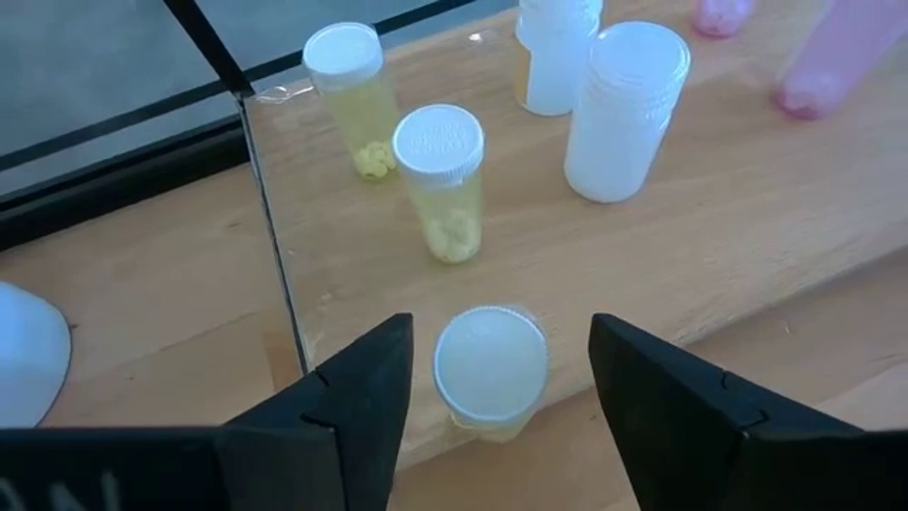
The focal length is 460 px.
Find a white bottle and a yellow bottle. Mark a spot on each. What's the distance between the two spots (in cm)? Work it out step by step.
White bottle: pixel (632, 84), depth ~ 14.2 cm
Yellow bottle: pixel (342, 51), depth ~ 15.8 cm
Offset in the image plane ~ 9.6 cm
Depth offset = 15.8 - 14.2 = 1.6 cm
Distance = sqrt(offset in the image plane**2 + depth offset**2) = sqrt(9.6**2 + 1.6**2) = 9.7 cm
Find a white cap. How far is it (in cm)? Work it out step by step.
Pixel: (440, 136)
Edges: (392, 145), (483, 145)
Size in pixels = 483 - 392 = 91 px
Real size ~ 2.7 cm
Depth = focal length * real size / size in pixels = 460 * 2.7 / 91 = 13.6 cm
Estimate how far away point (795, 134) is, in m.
0.20
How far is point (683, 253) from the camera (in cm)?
17.7
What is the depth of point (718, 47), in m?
0.22
